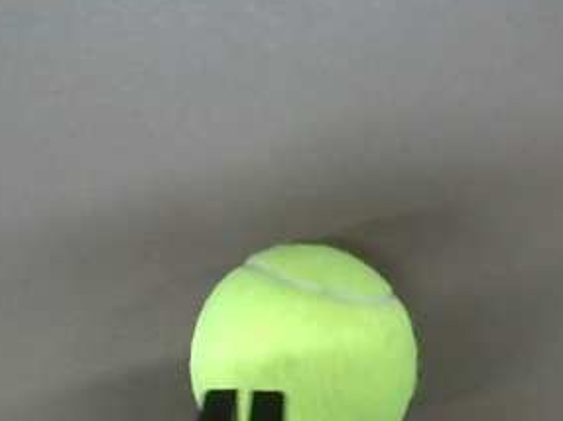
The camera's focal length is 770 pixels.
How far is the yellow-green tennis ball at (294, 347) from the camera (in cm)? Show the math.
True span ≈ 6.1 cm
Edge pixels: (206, 303), (406, 403)
Apparent span = √((406 − 206)² + (403 − 303)²) = 224 px
Distance = focal length × true span ÷ apparent span = 770 × 6.1 ÷ 224 = 21.0 cm
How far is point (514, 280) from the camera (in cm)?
24.4
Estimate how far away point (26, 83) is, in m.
0.239
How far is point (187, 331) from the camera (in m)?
0.246
